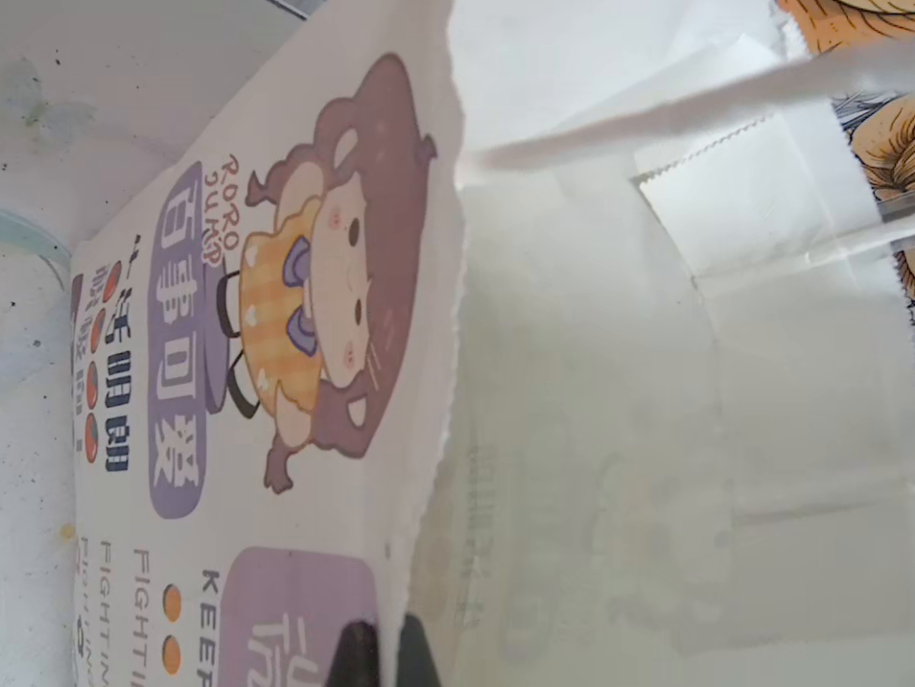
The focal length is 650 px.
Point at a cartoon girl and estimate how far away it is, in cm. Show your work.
Location: (333, 272)
Endpoints: (283, 491), (348, 98)
Size in the image = sqrt((348 - 283)**2 + (491 - 98)**2) = 398 px
True size ~ 7.4 cm
Depth = focal length * true size / size in the image = 650 * 7.4 / 398 = 12.1 cm
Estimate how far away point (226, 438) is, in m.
0.157
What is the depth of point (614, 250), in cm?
21.8
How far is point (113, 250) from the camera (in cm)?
25.1
